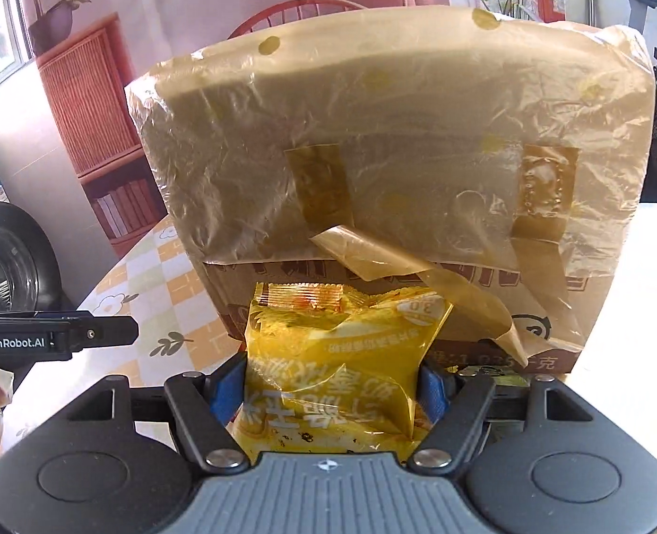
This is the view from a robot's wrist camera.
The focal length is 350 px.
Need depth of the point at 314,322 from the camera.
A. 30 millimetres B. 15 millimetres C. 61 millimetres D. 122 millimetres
D.
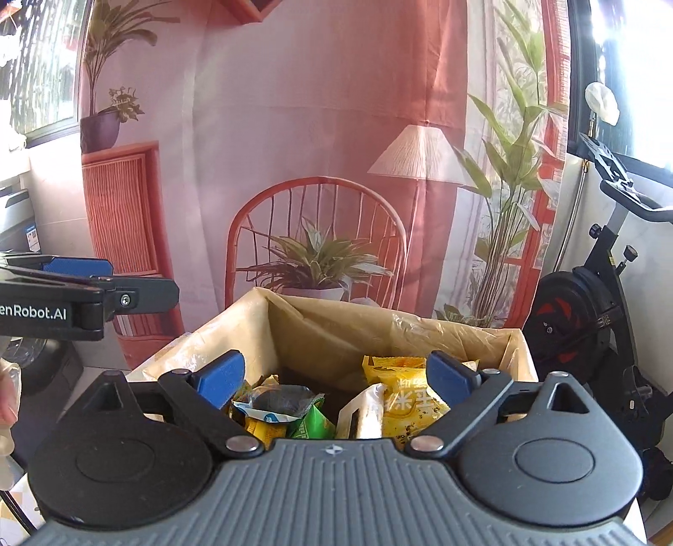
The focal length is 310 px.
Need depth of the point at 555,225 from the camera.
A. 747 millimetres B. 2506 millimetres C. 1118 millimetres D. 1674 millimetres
C.
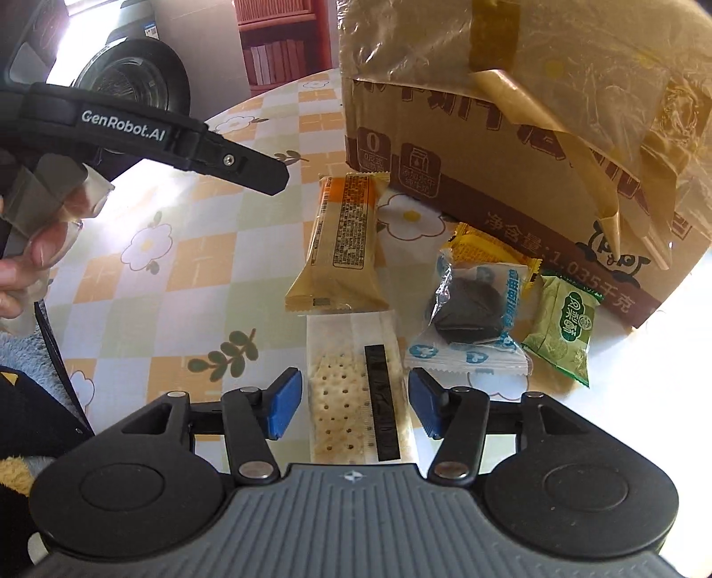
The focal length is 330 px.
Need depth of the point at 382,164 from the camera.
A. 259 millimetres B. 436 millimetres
A.
